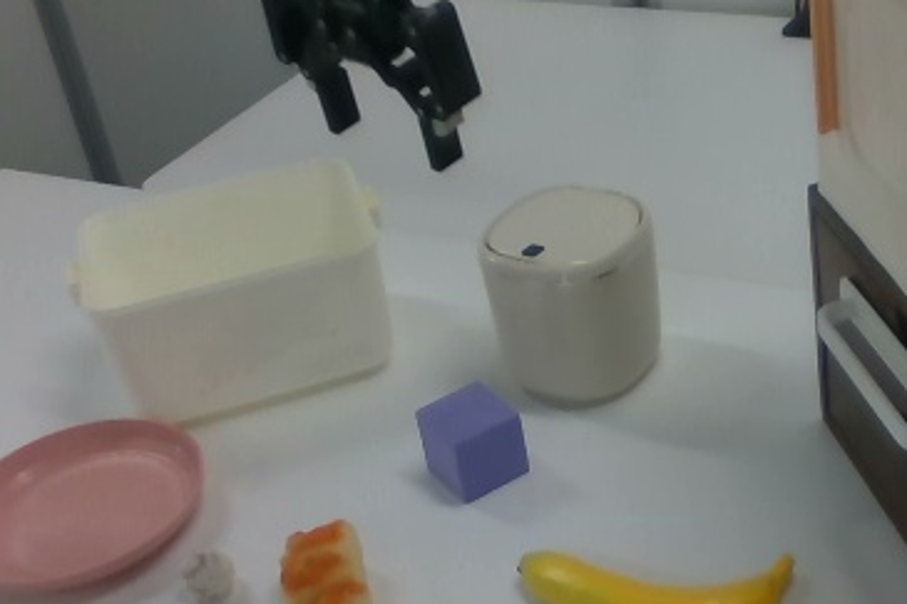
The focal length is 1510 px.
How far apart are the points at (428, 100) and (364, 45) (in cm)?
4.6
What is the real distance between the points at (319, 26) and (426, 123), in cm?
8.1
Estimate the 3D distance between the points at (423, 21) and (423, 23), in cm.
0.3
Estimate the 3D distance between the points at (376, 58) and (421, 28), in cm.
4.6
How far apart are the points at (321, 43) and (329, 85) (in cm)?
4.9
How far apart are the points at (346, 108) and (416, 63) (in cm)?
9.9
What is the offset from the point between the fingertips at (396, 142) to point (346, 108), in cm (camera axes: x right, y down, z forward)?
-3.3, -2.4, 1.9
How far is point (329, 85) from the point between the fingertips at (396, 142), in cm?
5.4
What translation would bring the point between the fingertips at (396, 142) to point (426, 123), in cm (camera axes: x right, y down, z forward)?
2.4, -0.4, -5.5
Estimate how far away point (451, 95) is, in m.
0.83
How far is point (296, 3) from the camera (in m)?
0.88
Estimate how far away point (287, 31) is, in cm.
89.6
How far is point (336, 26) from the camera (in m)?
0.86
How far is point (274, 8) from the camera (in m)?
0.89
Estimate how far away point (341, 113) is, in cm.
92.7
